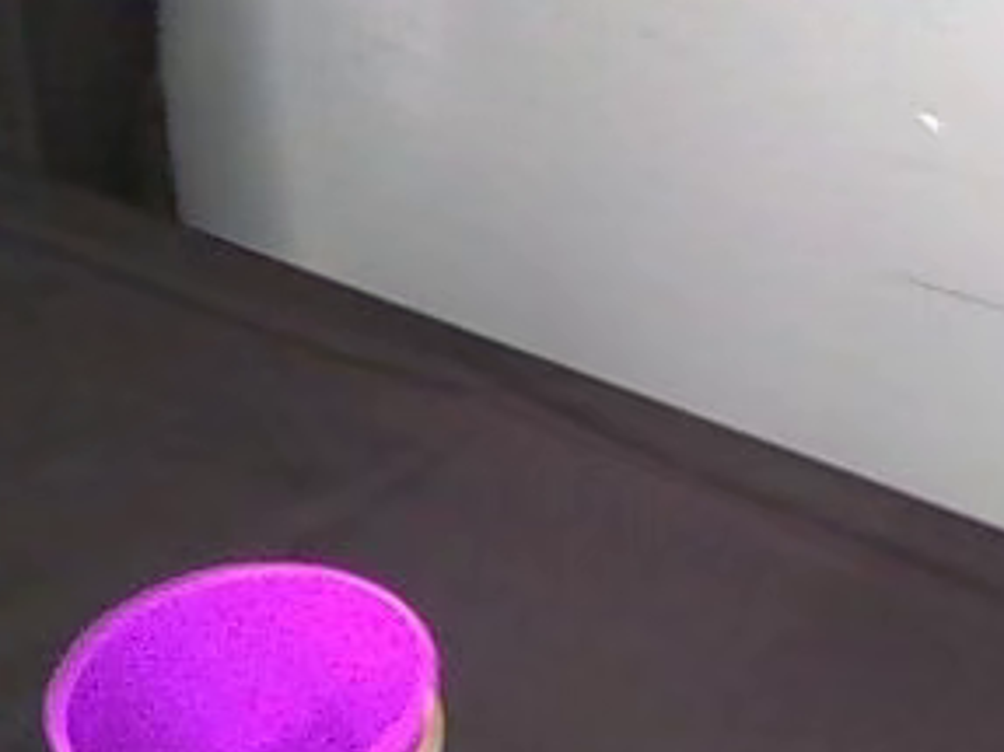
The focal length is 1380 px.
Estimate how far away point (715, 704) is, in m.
0.391
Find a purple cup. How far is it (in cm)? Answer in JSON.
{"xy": [246, 708], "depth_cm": 26.6}
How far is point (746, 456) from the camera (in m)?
0.500
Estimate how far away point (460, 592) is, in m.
0.427
